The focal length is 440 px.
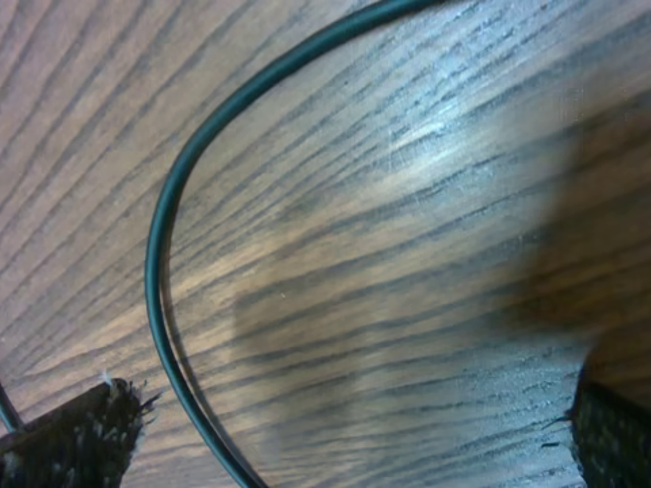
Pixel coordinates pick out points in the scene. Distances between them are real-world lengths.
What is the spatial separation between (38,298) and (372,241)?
0.439 feet

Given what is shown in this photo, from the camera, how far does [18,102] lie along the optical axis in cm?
14.5

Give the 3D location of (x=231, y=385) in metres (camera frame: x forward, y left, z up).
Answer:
(0.139, 0.029, -0.044)

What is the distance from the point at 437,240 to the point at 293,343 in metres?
0.051

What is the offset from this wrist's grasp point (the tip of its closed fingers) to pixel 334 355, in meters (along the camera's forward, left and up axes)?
(0.024, 0.005, 0.004)

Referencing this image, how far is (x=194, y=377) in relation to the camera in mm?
145

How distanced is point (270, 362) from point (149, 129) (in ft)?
0.242

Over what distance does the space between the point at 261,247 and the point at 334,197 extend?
2.6cm

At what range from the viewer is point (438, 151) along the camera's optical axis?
9.3 centimetres

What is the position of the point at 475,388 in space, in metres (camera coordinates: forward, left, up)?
(0.104, -0.036, -0.035)

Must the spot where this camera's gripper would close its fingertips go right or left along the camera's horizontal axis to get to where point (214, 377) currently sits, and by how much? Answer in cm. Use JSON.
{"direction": "left", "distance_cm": 4.2}

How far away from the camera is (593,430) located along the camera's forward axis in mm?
83

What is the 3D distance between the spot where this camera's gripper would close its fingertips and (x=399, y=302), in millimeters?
25

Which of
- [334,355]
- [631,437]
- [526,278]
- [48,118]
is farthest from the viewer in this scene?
[48,118]

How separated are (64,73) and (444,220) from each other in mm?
117

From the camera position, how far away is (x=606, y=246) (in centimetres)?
8.3

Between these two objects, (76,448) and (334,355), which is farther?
(334,355)

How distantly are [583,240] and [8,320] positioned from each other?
0.203 meters

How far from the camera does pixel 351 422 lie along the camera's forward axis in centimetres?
12.2

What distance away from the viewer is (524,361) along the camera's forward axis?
0.317ft

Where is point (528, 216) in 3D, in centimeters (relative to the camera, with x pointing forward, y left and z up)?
(8.8, -4.2, 0.6)

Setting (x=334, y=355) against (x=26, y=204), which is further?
(x=26, y=204)

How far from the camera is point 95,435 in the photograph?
0.273 ft

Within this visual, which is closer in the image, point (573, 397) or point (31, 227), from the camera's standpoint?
point (573, 397)

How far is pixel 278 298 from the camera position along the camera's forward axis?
0.399 feet

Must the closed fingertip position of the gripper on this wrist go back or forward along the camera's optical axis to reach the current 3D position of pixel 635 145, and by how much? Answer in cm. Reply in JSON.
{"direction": "back", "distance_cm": 1.8}

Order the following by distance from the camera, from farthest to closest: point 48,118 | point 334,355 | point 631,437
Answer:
point 48,118 → point 334,355 → point 631,437
